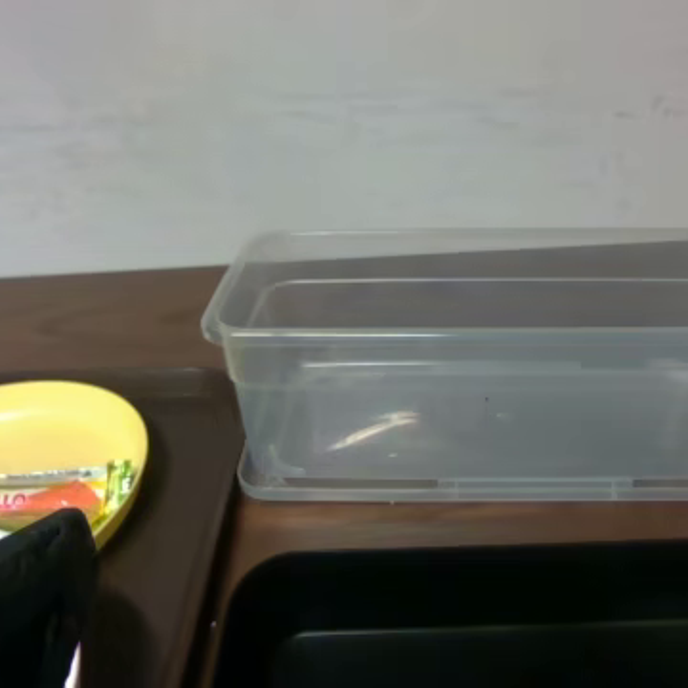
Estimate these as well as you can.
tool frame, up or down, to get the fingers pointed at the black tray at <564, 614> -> Down.
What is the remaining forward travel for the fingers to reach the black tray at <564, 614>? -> 12 centimeters.
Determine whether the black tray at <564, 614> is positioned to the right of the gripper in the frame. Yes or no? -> Yes.
